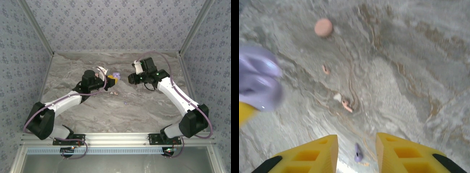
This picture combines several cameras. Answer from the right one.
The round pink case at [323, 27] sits 33.6 cm from the gripper's fingertips.
